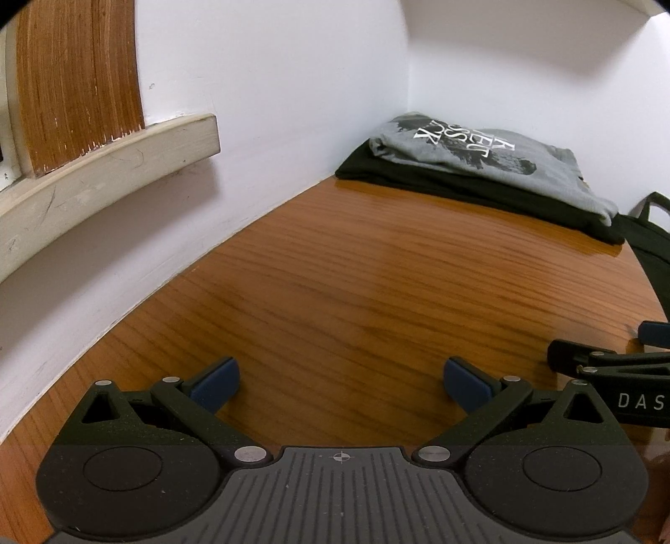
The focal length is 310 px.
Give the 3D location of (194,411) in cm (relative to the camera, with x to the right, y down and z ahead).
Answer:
(-4.1, 3.6, 7.4)

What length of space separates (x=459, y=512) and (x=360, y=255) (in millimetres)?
222

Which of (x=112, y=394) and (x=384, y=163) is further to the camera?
(x=384, y=163)

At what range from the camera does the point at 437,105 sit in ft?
1.896

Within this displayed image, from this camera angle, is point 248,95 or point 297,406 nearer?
point 297,406

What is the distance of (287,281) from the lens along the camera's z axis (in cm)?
22.3

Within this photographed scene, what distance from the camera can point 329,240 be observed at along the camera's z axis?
0.270m

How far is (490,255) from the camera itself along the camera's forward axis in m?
0.256

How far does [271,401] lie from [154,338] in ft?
0.308

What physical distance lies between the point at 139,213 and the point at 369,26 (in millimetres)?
456

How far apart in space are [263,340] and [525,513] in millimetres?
162

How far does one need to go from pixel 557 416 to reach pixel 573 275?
0.230 m

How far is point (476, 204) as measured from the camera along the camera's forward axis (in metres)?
0.340

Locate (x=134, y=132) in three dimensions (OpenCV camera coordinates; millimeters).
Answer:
(-142, -103, 156)

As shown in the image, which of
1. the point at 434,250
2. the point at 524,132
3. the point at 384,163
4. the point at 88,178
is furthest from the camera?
the point at 524,132

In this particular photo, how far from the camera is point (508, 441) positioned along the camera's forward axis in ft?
0.186

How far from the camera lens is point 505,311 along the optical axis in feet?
0.640

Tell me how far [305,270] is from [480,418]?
18.2 centimetres

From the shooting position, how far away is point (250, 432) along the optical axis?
0.426 feet

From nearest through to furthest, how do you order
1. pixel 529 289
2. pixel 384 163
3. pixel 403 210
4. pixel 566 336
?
pixel 566 336, pixel 529 289, pixel 403 210, pixel 384 163

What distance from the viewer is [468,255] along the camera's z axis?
25.5 cm

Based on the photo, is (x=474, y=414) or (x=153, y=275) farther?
(x=153, y=275)

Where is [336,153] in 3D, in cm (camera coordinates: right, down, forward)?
(-1.1, -17.8, 40.1)
